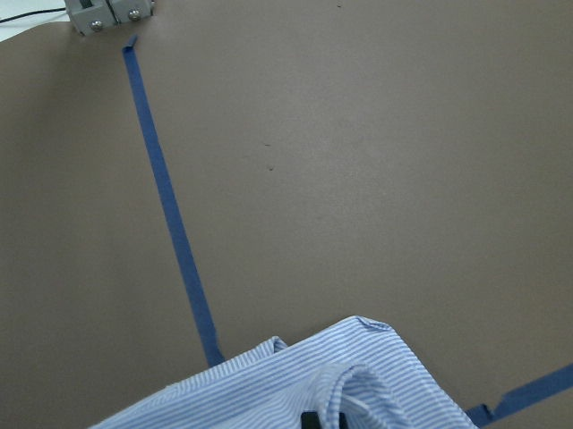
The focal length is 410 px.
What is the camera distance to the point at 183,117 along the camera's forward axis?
31.7 cm

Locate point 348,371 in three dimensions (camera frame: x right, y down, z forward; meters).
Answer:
(0.030, 0.079, 0.205)

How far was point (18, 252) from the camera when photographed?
27.3 cm

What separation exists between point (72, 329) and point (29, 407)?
45 mm

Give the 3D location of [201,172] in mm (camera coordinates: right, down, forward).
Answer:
(-61, -29, 294)

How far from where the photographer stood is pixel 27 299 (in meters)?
0.26

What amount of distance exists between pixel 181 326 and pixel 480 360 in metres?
0.17

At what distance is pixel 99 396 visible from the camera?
230 millimetres

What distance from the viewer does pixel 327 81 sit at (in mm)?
326

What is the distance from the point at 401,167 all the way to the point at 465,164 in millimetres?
43

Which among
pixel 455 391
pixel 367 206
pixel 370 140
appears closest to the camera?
pixel 455 391

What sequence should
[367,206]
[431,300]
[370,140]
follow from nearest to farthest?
[431,300] → [367,206] → [370,140]

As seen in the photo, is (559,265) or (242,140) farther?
(242,140)

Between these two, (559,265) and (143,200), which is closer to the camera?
(559,265)

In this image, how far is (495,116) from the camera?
302 mm

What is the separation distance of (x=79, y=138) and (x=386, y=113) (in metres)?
0.23

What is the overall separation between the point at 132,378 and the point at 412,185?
21.0 centimetres

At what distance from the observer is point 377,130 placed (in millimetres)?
302

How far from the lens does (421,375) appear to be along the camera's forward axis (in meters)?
0.22

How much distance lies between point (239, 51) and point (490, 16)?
21.4cm

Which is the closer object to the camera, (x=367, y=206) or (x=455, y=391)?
(x=455, y=391)

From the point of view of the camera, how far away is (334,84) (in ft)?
1.06

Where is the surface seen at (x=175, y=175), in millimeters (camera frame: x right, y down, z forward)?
(-79, -27, 294)
